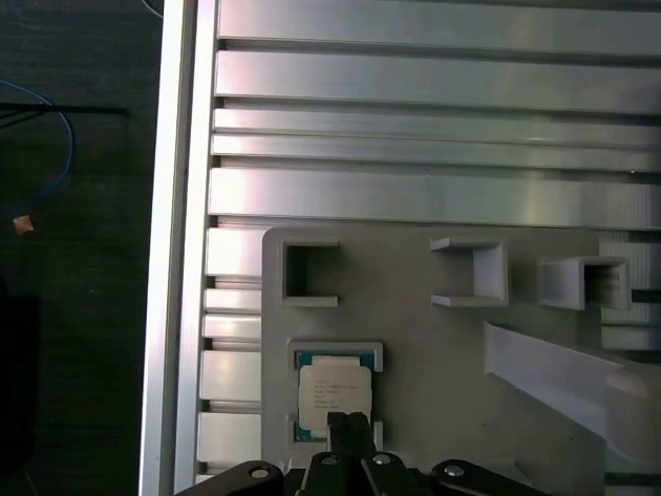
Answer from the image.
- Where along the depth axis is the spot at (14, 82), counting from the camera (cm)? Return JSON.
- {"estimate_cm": 116}
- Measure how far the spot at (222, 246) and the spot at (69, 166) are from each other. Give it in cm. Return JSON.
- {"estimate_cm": 113}
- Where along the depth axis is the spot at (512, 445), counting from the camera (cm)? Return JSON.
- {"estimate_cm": 26}
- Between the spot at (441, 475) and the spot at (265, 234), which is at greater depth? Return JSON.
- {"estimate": "spot at (265, 234)"}
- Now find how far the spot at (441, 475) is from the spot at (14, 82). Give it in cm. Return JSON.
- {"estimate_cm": 150}
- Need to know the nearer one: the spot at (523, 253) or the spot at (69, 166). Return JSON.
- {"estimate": "spot at (523, 253)"}
